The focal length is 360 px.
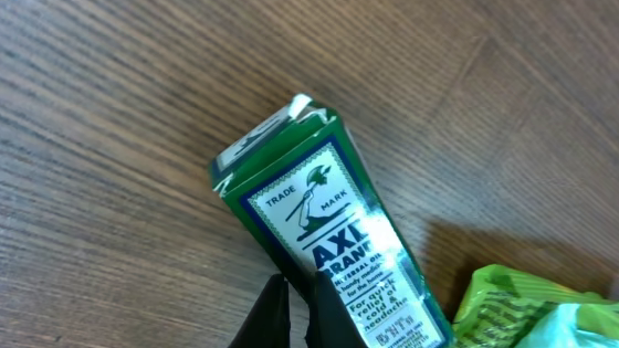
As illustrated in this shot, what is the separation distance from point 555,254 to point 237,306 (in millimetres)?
153

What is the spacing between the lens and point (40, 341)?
10.2 cm

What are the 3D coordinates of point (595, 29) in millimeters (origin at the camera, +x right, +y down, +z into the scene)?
(113, -57, 142)

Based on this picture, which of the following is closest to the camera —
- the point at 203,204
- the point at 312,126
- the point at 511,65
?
the point at 312,126

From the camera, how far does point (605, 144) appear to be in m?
0.164

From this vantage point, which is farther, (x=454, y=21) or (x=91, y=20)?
(x=454, y=21)

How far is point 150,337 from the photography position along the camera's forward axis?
0.114m

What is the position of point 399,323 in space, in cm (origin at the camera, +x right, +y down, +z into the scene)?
(2.6, 4.4, 10.6)

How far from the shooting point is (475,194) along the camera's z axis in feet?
0.475

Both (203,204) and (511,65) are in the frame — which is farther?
(511,65)

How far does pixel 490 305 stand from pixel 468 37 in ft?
0.326

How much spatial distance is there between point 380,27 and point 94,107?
85mm

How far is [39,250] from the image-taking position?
9.5cm

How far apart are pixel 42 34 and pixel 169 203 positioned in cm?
5.2

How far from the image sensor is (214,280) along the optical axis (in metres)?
0.116

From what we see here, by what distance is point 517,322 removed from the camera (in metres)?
0.140

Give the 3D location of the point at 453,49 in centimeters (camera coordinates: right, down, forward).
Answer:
(4.9, -4.3, 12.2)

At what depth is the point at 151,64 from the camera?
91 mm

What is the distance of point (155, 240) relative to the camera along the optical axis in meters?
0.105

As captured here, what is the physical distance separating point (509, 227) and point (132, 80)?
0.156 m

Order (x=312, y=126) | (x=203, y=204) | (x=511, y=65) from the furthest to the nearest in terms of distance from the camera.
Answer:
(x=511, y=65) > (x=203, y=204) > (x=312, y=126)

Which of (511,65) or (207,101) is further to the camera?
(511,65)

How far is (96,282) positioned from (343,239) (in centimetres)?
7.2
